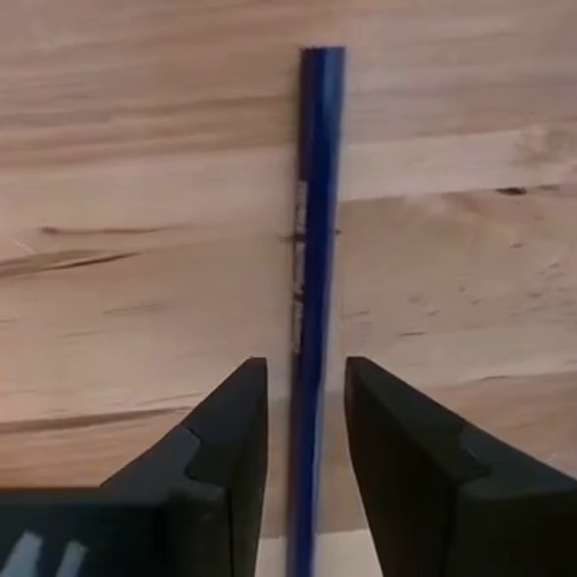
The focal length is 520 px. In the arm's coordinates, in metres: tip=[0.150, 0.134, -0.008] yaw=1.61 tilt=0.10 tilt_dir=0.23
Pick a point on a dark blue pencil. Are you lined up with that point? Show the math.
Dark blue pencil: at (322, 61)
Spot straight below the gripper: (312, 370)
Offset right in the image ≈ -0.001 m
Offset up in the image ≈ 0.060 m
Image right, in the arm's axes = (cos(yaw), sin(yaw)) = (cos(1.61), sin(1.61)) = (-0.039, 0.999)
Image up, in the arm's axes = (-sin(yaw), cos(yaw)) = (-0.999, -0.039)
Move = offset right * image right + offset up * image up = -0.001 * (-0.039, 0.999) + 0.060 * (-0.999, -0.039) = (-0.060, -0.003) m
New position = tip + move = (0.150, 0.134) + (-0.060, -0.003) = (0.090, 0.131) m
Distance to move = sqrt((-0.060)^2 + (-0.003)^2) = 0.060 m
Lined up (within 0.02 m)? 0.060 >= 0.02, so no
